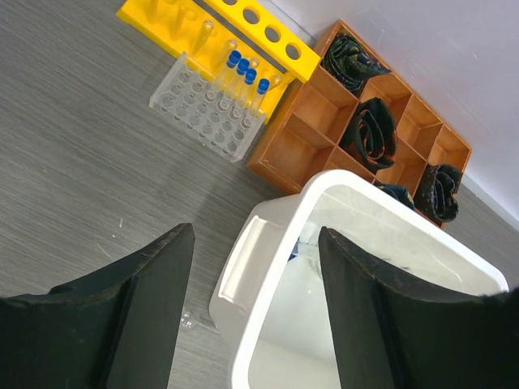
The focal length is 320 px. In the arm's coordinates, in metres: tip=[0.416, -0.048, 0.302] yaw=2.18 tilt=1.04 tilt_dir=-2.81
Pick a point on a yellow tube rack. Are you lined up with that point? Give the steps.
Yellow tube rack: at (177, 24)
Where the gripper would land if it went straight down: (163, 227)
Error right in the image ≈ -0.002 m
Error up in the image ≈ 0.242 m
Image right, in the arm's axes = (cos(yaw), sin(yaw)) = (cos(2.18), sin(2.18)) = (-0.572, 0.820)
Image up, in the arm's axes = (-sin(yaw), cos(yaw)) = (-0.820, -0.572)
Move = error right · image right + error up · image up = -0.002 · (-0.572, 0.820) + 0.242 · (-0.820, -0.572) = (-0.197, -0.140) m
New position = tip + move = (0.416, -0.048) + (-0.197, -0.140) = (0.219, -0.188) m
Length of the move = √((-0.197)² + (-0.140)²) = 0.242 m
Lined up (within 0.02 m)? 0.242 ≥ 0.02, so no
